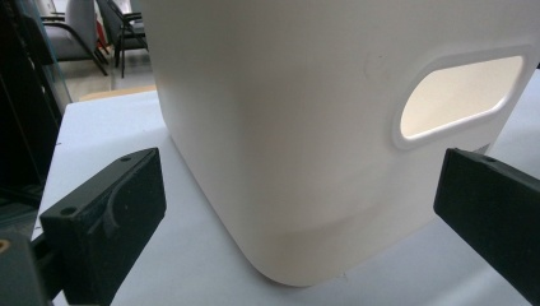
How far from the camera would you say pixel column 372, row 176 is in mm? 125 millimeters
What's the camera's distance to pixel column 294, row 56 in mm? 83 millimeters
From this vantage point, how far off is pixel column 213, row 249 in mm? 187 millimeters
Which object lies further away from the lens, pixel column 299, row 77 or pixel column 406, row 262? pixel column 406, row 262
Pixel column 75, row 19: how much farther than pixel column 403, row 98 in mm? 1453 millimeters
